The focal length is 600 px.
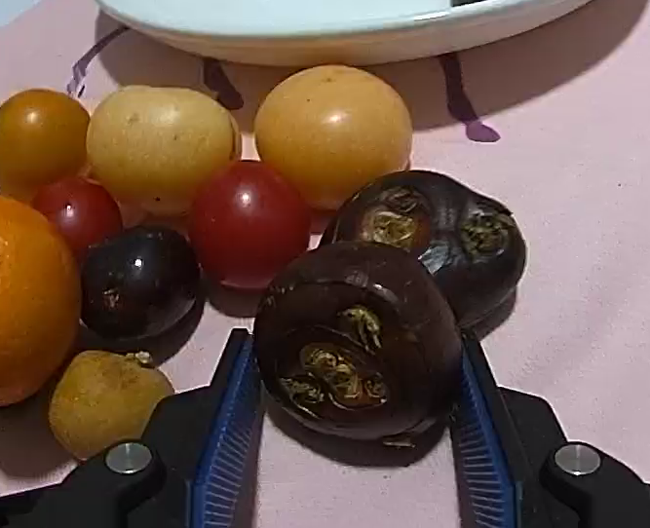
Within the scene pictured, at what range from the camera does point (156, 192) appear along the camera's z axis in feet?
0.49

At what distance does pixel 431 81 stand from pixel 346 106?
0.173 feet

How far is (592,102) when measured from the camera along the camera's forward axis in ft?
0.56

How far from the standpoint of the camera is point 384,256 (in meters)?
0.11

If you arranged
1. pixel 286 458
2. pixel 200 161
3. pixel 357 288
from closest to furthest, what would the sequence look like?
pixel 357 288, pixel 286 458, pixel 200 161

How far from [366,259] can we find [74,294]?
62 mm

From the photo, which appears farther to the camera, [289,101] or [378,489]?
[289,101]

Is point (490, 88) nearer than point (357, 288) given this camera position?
No

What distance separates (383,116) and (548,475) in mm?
99

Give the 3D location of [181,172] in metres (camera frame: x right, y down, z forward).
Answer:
(-0.036, -0.022, 0.148)

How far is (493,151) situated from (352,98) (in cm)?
4.6

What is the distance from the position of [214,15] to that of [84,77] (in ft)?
0.20

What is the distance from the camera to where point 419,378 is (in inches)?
4.16

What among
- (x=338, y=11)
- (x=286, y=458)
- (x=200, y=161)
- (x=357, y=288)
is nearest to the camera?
(x=357, y=288)

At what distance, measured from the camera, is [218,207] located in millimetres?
138

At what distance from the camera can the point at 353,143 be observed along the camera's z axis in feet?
0.48

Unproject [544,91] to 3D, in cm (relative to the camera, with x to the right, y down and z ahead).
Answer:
(7.0, -5.4, 17.6)

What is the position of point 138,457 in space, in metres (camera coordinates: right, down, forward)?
(-0.027, 0.029, 0.082)

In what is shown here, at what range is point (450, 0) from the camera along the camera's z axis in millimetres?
200

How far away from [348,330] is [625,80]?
13.5 centimetres

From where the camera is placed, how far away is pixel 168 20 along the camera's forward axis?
0.564ft

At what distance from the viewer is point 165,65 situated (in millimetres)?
218
